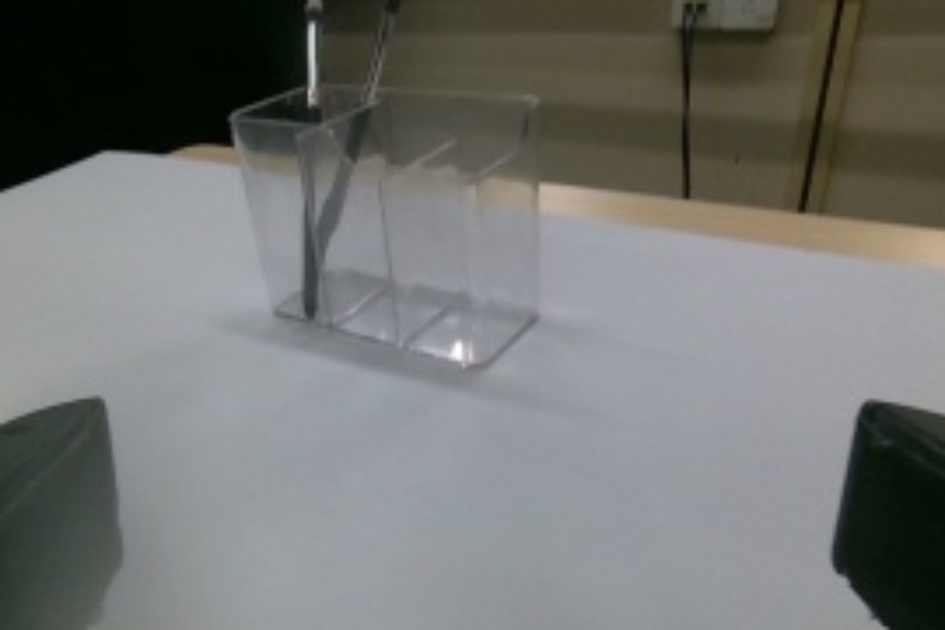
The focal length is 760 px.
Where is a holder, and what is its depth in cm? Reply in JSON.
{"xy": [397, 222], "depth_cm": 30.6}
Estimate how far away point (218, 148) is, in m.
0.752
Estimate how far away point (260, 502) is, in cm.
27.0
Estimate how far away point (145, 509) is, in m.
0.272
